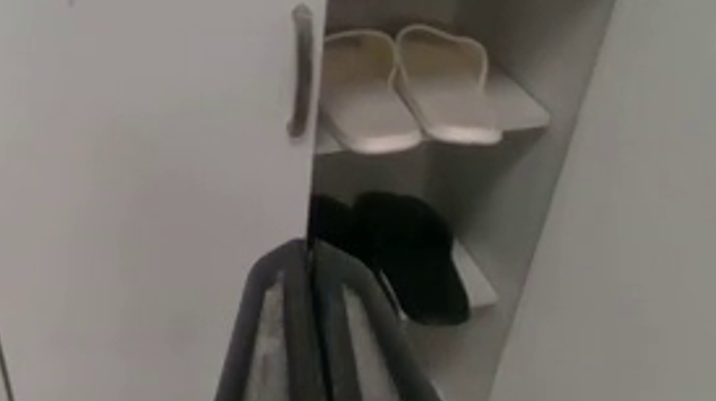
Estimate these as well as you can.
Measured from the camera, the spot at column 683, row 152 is 63.7 centimetres away.
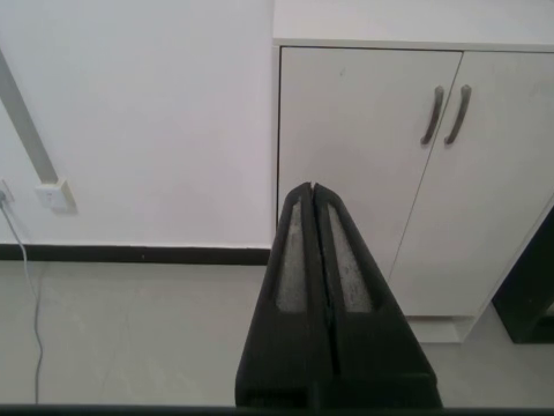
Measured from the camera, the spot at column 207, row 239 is 108.6 centimetres away.
